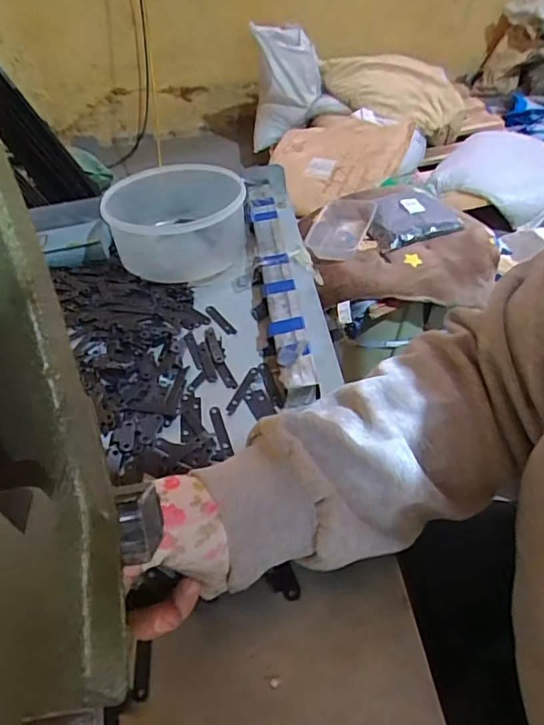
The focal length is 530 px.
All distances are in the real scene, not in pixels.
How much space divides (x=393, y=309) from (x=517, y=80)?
208.4 centimetres

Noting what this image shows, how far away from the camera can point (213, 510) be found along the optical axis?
283 millimetres

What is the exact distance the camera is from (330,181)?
1.970 meters

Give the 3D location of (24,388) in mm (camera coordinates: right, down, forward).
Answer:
(-65, 7, 139)

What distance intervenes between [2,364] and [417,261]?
94.9cm

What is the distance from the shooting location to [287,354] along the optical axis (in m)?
0.446

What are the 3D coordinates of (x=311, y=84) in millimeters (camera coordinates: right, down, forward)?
(160, -1140, 2174)

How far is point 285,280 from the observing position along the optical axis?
1.689 ft

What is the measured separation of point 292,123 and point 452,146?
668 millimetres

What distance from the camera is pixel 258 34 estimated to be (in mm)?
1907

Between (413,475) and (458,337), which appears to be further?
(458,337)

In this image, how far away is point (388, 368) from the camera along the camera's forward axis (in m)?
0.369

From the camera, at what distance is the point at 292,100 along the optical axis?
2.180 meters

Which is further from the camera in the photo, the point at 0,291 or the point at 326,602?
the point at 326,602

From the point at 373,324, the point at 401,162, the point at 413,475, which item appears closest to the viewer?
the point at 413,475

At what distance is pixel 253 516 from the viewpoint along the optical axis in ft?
0.957

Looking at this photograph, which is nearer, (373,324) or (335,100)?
(373,324)

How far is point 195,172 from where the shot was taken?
2.020ft

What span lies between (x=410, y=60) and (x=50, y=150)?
152.0cm

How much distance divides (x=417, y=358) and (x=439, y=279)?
2.137ft

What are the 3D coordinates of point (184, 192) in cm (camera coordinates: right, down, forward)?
(-10.6, -20.4, 63.7)

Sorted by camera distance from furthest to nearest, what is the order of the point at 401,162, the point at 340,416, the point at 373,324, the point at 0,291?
the point at 401,162 → the point at 373,324 → the point at 340,416 → the point at 0,291

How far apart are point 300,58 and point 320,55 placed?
8.1cm
